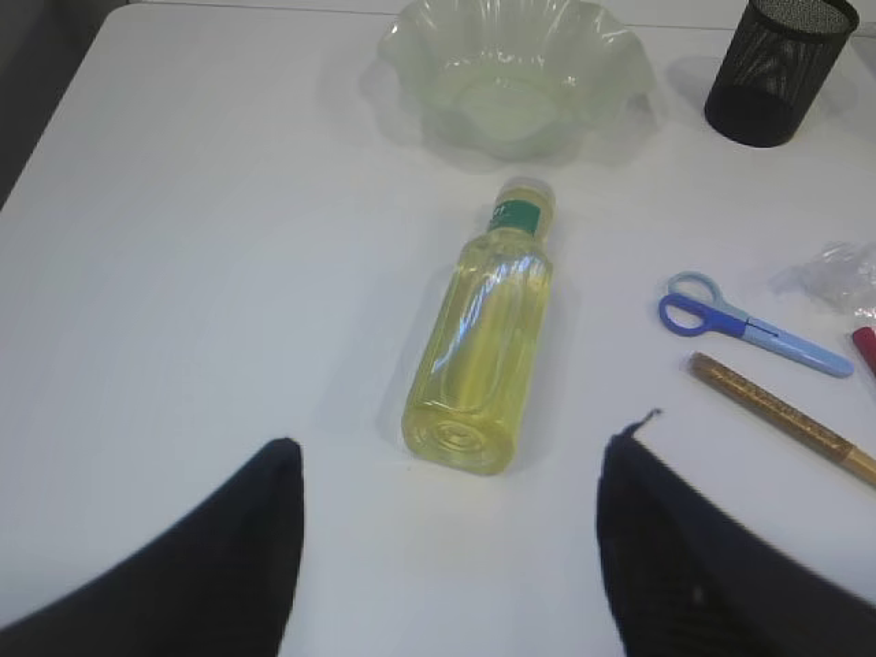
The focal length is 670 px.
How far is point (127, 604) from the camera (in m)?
0.070
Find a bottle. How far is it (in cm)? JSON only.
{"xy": [467, 400], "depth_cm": 34.3}
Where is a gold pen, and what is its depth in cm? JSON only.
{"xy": [764, 404], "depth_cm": 40.4}
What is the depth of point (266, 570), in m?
0.098
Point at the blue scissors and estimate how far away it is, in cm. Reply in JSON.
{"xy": [722, 318], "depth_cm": 44.8}
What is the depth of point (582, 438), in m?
0.396
